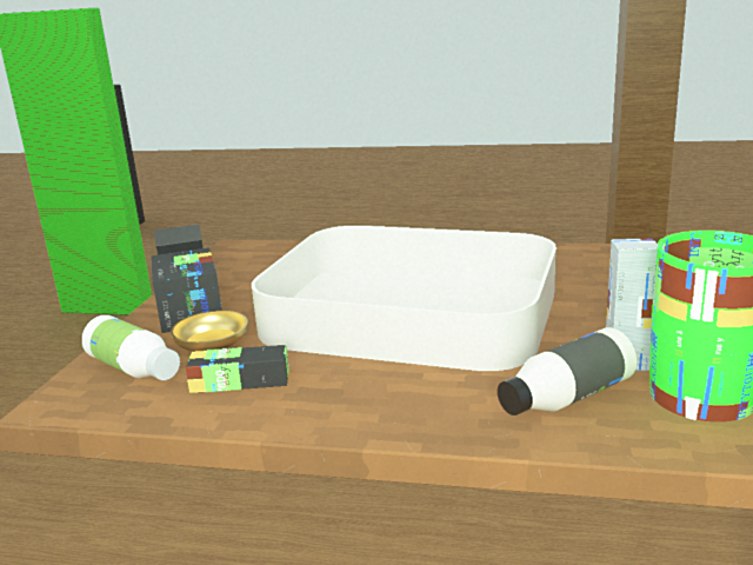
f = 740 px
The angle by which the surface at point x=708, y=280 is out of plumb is 0 degrees.
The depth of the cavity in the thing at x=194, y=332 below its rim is 17 millimeters.
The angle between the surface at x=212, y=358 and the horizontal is 0 degrees.
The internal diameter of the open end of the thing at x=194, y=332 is 77 millimeters.
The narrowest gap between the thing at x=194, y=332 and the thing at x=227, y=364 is 34 millimeters.
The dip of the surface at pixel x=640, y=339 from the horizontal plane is 90 degrees.
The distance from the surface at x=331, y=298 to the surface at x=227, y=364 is 226 millimeters.
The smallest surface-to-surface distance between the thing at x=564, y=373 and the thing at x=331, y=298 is 45 millimeters.
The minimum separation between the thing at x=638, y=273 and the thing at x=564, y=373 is 7 millimeters.
